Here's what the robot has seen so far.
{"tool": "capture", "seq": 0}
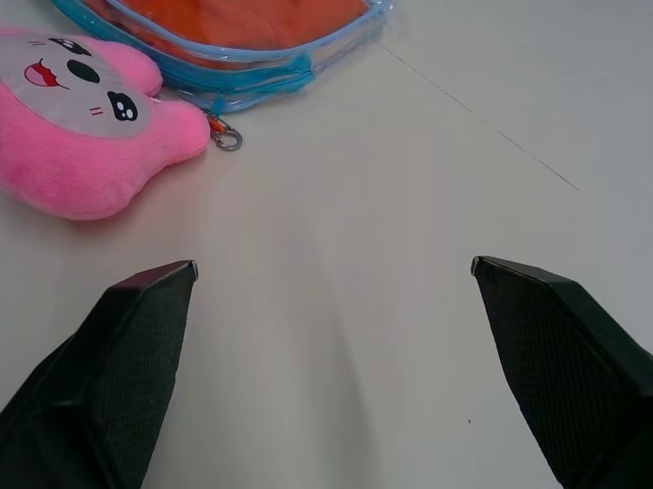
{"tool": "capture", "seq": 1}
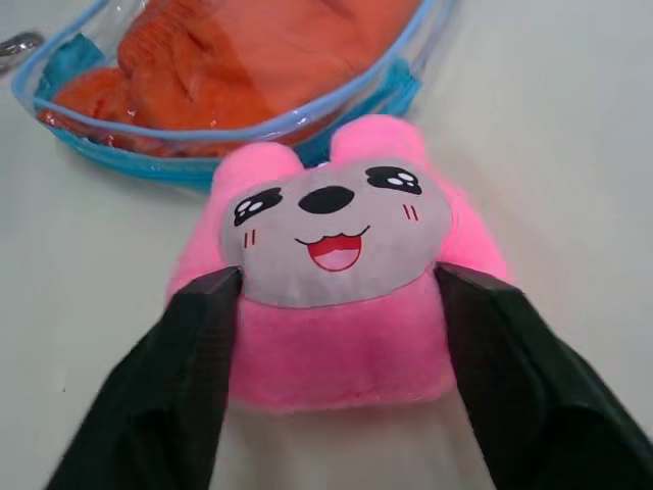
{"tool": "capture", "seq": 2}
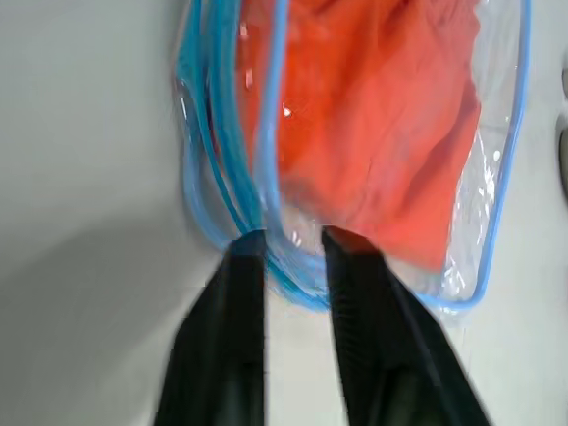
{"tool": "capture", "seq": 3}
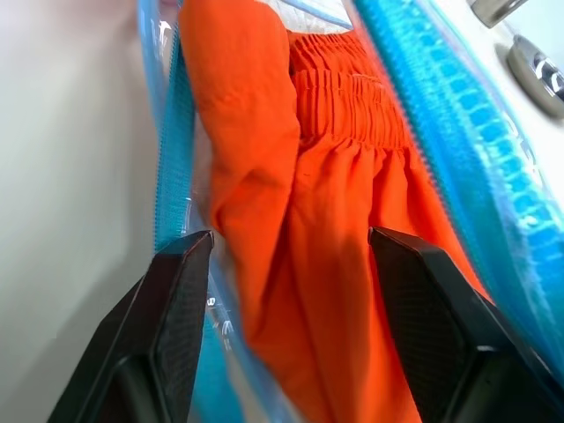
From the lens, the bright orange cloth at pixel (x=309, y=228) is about 10.6 cm away.
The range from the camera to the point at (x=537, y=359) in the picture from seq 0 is 7.4 cm.
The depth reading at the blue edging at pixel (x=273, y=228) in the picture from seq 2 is 9.7 cm.
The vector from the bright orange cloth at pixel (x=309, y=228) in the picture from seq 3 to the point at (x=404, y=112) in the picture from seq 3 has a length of 4.2 cm.
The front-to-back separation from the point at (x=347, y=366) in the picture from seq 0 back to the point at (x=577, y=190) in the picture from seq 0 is 11.0 cm.
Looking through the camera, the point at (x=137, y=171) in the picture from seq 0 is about 16.4 cm away.
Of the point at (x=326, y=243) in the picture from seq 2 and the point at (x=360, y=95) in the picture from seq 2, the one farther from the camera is the point at (x=360, y=95) in the picture from seq 2.
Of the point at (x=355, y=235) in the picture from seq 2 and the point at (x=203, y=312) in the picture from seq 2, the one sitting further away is the point at (x=355, y=235) in the picture from seq 2.
